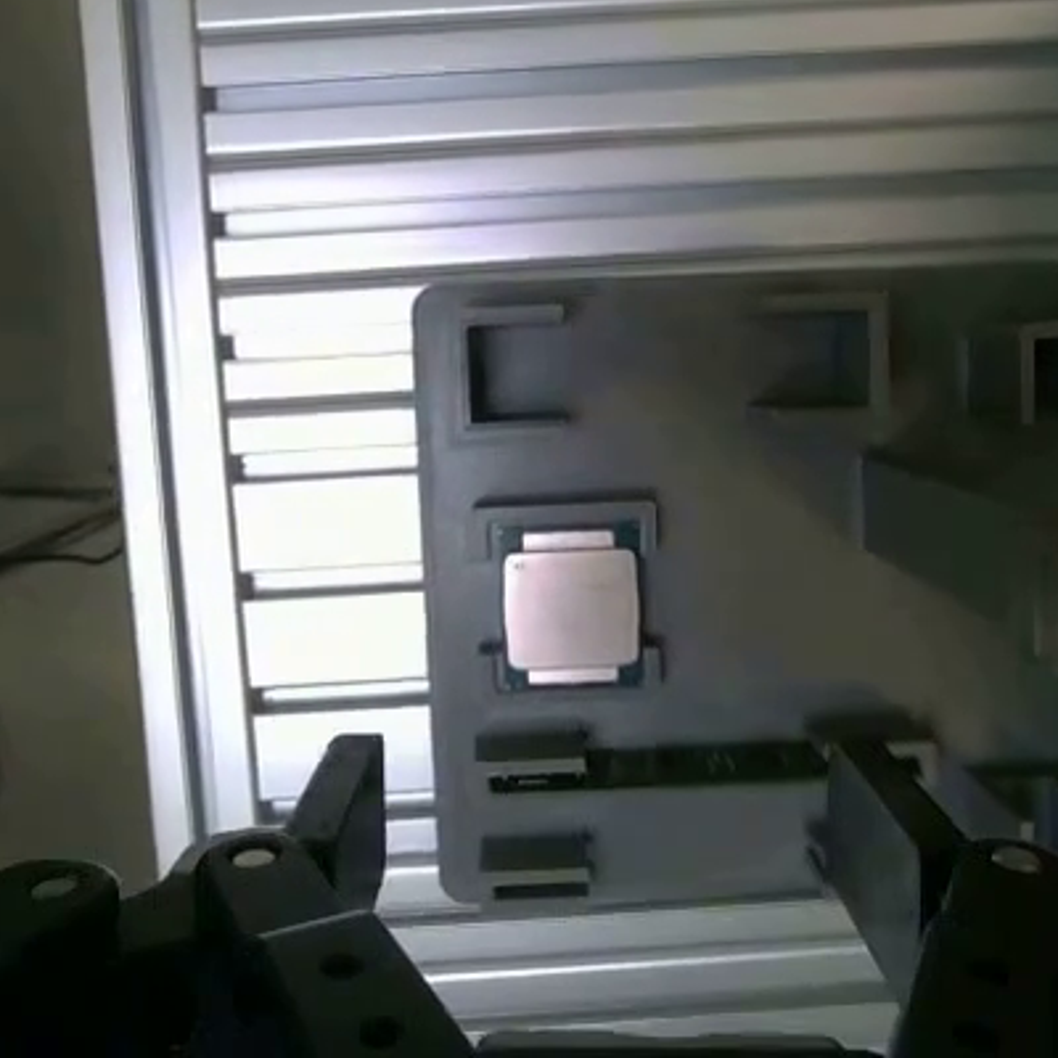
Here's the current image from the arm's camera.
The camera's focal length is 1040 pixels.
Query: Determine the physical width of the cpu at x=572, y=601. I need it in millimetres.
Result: ~42 millimeters.
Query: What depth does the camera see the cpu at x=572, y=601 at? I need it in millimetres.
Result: ~320 millimeters.
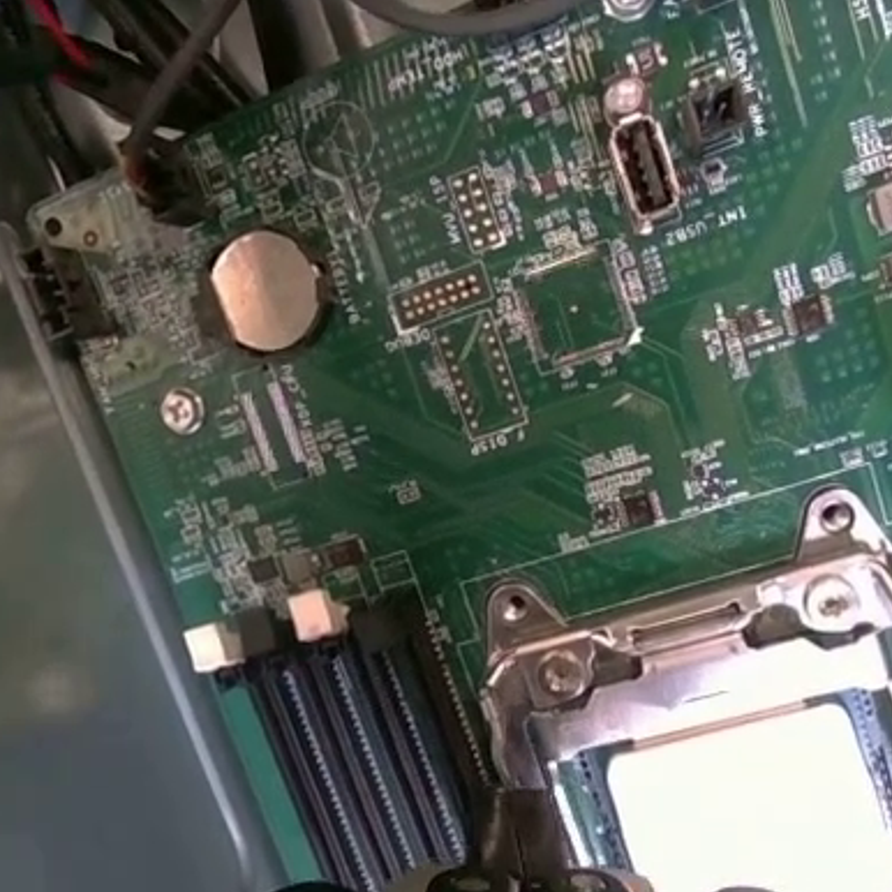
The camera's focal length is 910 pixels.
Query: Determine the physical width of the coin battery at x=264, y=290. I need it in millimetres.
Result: ~19 millimeters.
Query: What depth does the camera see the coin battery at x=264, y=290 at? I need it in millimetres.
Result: ~156 millimeters.
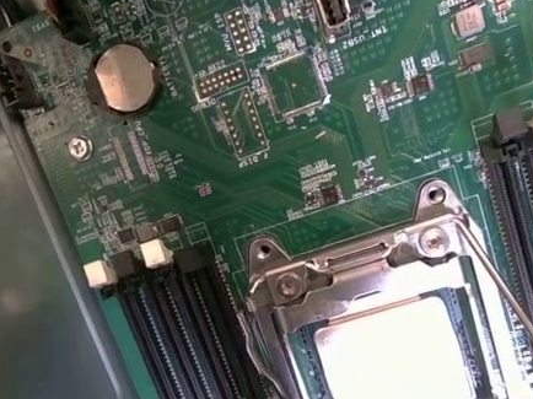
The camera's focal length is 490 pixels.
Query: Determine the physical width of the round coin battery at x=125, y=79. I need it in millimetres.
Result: ~19 millimeters.
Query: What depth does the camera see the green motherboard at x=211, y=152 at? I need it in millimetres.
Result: ~157 millimeters.
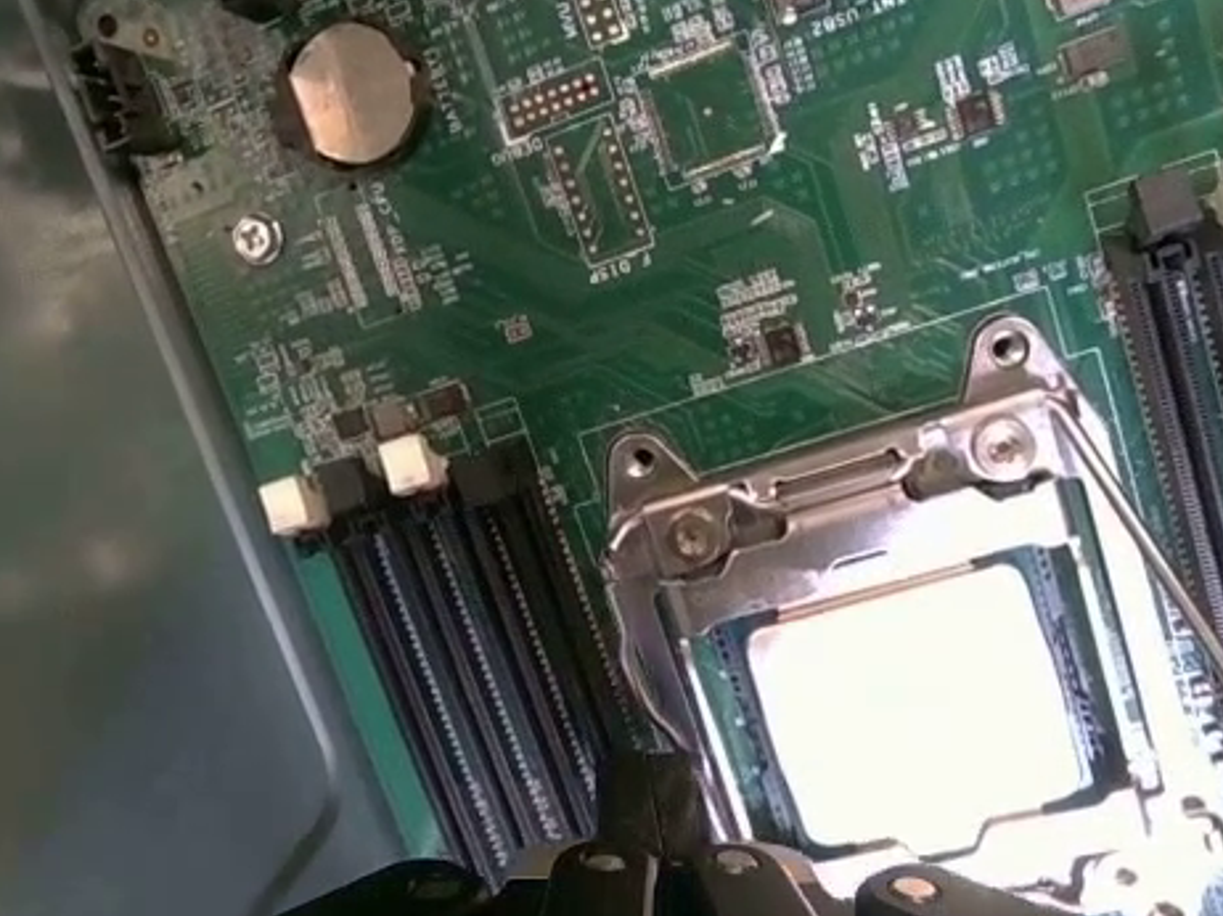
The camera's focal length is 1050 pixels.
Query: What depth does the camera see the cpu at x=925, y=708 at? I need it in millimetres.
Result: ~157 millimeters.
